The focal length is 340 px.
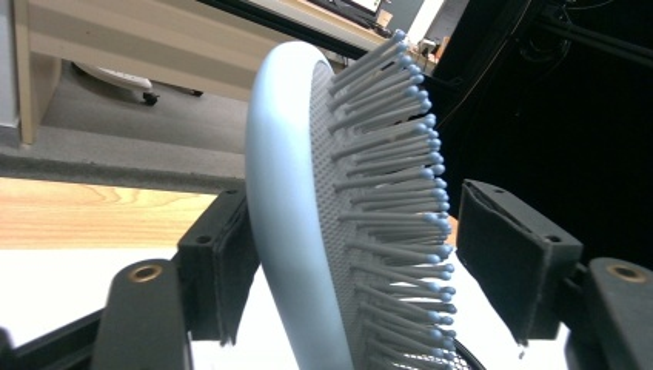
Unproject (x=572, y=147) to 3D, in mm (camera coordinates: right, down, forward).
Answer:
(818, -127, 1108)

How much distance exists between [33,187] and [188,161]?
118.6 centimetres

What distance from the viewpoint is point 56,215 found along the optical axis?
26.4 cm

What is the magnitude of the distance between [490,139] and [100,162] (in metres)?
1.50

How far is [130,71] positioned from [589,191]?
1.55 m

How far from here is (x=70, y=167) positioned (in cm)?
111.4

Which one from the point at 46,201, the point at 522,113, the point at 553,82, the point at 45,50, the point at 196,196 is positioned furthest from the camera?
the point at 522,113

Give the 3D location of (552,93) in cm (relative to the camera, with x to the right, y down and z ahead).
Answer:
(80.0, -32.7, 118.0)

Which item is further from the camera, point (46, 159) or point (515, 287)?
point (46, 159)

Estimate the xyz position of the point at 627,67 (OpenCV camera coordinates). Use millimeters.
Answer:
(886, -348, 980)

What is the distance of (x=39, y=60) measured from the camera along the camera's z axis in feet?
3.60

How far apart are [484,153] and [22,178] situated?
1635mm

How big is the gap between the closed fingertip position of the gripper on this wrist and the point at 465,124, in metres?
1.32

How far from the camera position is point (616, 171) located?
98.9cm

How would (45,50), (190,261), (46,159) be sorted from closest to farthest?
(190,261), (45,50), (46,159)

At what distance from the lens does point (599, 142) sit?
1.03 m

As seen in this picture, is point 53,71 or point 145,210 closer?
point 145,210

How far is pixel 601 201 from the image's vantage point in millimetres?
1018

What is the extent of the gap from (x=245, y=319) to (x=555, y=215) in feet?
4.01

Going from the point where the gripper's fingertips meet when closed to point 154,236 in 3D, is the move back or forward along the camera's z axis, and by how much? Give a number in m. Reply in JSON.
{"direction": "forward", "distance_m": 0.170}

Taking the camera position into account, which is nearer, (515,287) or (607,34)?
(515,287)

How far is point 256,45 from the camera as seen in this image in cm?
119.4

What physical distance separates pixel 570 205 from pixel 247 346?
4.012 ft

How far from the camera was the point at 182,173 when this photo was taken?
1.34 m

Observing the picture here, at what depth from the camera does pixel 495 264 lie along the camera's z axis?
0.09 metres

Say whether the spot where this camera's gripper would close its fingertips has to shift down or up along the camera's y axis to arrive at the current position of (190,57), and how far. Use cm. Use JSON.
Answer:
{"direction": "up", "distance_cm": 44.9}

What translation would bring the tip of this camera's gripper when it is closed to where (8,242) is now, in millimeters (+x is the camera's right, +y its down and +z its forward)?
(-230, 32, 116)
